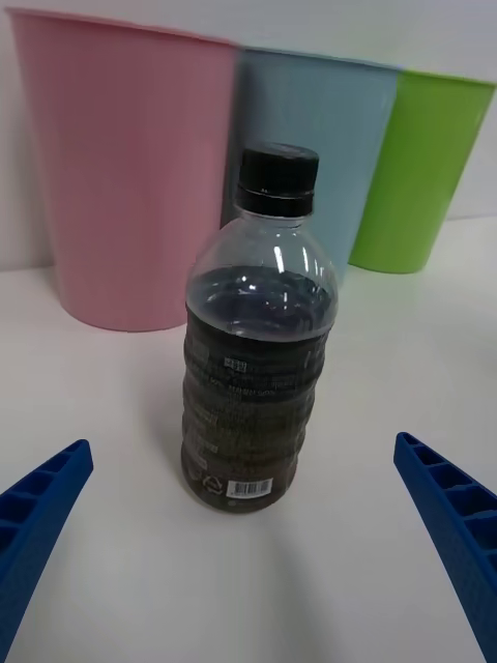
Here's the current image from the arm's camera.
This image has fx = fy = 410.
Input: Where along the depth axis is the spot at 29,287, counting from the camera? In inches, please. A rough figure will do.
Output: 16 in from the camera.
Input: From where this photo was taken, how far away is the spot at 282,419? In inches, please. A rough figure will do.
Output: Maybe 7 in.
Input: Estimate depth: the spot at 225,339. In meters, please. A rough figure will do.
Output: I'd say 0.16 m.
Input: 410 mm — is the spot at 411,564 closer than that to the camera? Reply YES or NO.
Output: YES
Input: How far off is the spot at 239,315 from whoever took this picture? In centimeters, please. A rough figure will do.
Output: About 16 cm.
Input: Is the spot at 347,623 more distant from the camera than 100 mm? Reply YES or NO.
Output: YES
